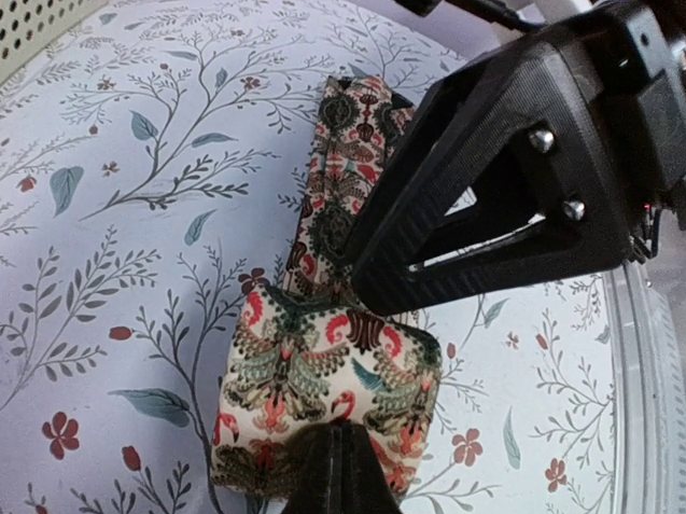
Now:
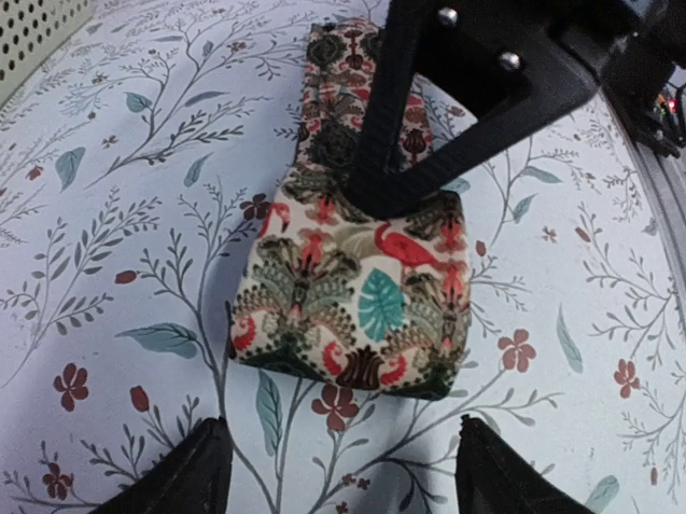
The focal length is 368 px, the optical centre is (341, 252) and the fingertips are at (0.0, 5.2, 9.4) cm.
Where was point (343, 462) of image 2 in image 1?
out of view
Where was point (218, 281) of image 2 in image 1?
[212, 355]
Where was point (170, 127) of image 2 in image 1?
[174, 168]
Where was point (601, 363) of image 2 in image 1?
[536, 461]
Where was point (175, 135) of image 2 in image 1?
[178, 179]
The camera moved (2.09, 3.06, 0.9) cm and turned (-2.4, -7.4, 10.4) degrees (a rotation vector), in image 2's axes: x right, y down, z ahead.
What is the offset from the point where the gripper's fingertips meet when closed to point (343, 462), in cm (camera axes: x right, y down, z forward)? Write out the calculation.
Same point in image 1: out of view, so can't triangulate
Depth by eye ≈ 10.2 cm
Right of the camera ≈ 0.0 cm
Down from the camera ≈ 6.6 cm
From the fingertips = (right, down, depth) - fingertips = (0.0, 6.6, 10.2) - (0.0, 5.2, 9.4) = (0.0, 1.4, 0.8) cm
Between the fingers? maybe
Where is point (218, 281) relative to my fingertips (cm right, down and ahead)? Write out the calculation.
Same point in image 1: (212, 355)
Lens distortion: too large to triangulate
Depth by eye ≈ 13.2 cm
Right of the camera ≈ -4.6 cm
Down from the camera ≈ 1.1 cm
From the fingertips = (right, down, depth) - fingertips = (-4.6, 1.1, 13.2) - (0.0, 5.2, 9.4) = (-4.6, -4.1, 3.8) cm
Between the fingers? no
